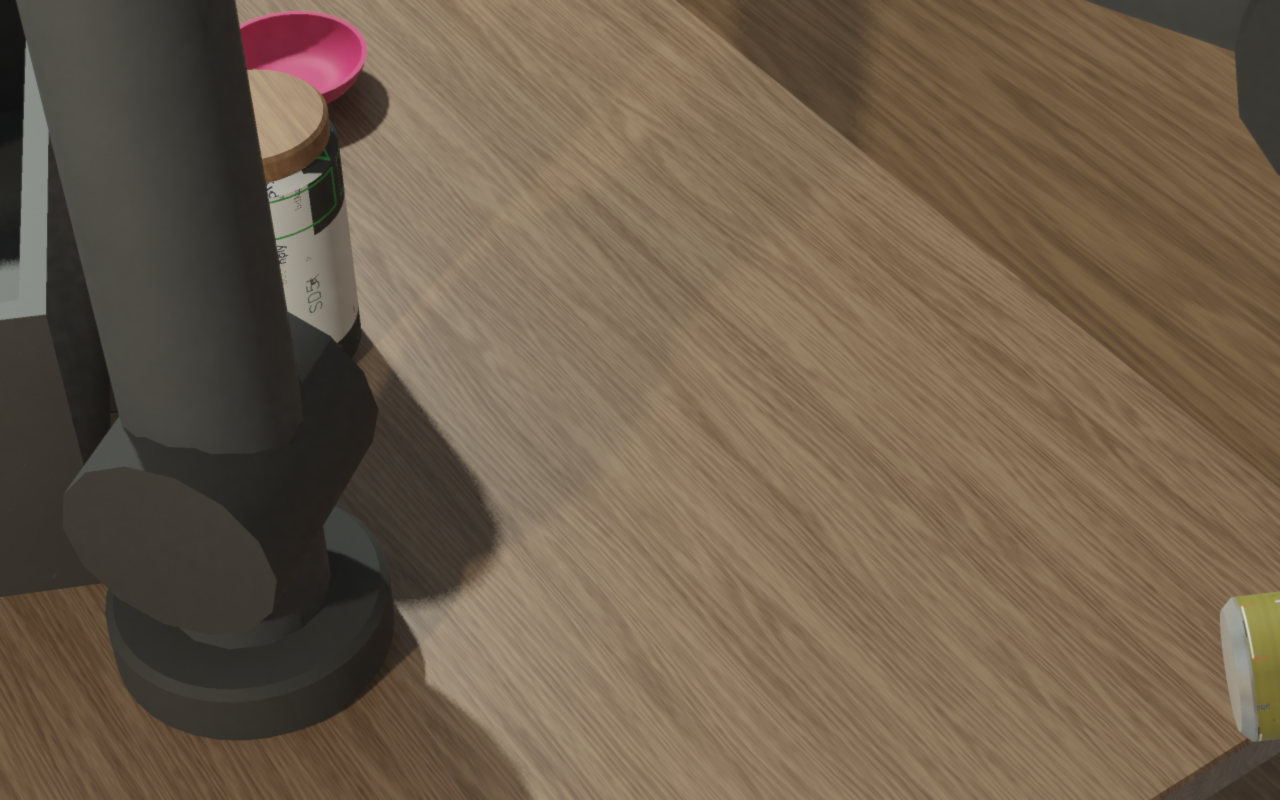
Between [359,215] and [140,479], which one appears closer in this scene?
[140,479]

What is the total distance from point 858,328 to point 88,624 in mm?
428

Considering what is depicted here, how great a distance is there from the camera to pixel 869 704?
100.1 centimetres

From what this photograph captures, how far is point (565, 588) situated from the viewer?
3.453 ft

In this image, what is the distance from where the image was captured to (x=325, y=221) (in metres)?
1.088

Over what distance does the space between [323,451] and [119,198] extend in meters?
0.170

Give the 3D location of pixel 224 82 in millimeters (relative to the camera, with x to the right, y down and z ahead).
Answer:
(-149, -114, 796)

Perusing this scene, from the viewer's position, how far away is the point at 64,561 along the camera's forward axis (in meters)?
1.040

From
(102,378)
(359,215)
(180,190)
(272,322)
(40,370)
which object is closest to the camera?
(180,190)

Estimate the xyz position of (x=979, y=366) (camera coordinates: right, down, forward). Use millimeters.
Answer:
(178, -18, 1164)

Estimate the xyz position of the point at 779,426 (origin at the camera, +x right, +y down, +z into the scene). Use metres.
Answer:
(0.071, 0.014, 1.132)

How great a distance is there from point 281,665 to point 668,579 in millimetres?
193

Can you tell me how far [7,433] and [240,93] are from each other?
0.250m

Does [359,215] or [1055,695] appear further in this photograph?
[359,215]

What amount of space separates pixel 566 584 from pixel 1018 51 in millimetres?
361

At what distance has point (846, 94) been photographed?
1288mm

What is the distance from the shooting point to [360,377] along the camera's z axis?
0.964 metres

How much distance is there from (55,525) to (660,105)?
0.480m

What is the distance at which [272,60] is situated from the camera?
1.357 m

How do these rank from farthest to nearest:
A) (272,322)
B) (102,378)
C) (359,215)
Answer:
(359,215) > (102,378) > (272,322)

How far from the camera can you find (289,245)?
108.0cm

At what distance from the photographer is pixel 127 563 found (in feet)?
3.060

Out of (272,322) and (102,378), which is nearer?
(272,322)
